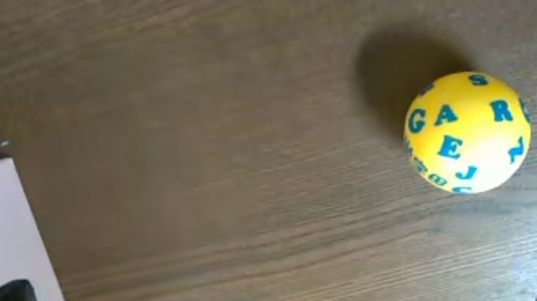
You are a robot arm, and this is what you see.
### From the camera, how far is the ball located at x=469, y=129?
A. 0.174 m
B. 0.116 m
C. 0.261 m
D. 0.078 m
C

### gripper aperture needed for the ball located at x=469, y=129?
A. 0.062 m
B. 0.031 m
A

